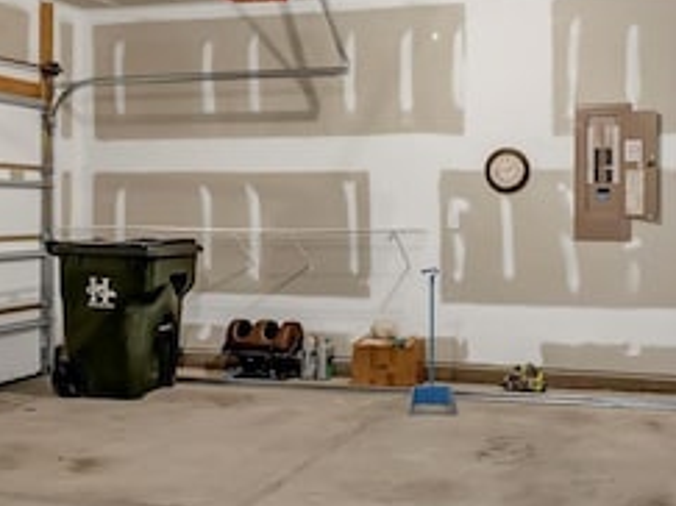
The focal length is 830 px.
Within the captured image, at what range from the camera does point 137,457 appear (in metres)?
4.52

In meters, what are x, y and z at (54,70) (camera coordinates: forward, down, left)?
(6.76, -1.45, 2.20)

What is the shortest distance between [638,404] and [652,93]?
2.15m

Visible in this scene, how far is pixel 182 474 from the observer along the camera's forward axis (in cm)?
421

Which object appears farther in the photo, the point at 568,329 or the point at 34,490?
the point at 568,329

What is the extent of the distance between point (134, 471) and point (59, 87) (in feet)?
12.4

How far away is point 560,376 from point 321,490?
2.63m

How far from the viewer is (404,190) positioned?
6311 millimetres

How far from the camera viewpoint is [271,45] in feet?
21.7

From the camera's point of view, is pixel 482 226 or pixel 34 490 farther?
pixel 482 226

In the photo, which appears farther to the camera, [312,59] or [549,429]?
[312,59]

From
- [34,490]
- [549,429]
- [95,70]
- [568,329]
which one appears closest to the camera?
[34,490]

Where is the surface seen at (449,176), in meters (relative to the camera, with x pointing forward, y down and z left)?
(6.18, -0.58, -0.86)

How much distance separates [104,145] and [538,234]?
3.71 m

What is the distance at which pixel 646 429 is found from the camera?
15.8 ft

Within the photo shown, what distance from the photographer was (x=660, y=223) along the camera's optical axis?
564cm

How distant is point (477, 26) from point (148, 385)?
3.48 metres

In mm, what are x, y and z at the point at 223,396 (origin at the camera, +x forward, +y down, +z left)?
(5941, 985, 764)

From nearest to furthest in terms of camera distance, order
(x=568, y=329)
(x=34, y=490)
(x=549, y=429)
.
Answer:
(x=34, y=490) → (x=549, y=429) → (x=568, y=329)

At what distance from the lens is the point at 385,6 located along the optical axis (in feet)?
20.6

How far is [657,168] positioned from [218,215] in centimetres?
343

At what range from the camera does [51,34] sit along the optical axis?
22.3ft

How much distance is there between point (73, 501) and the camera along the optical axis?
3869 mm
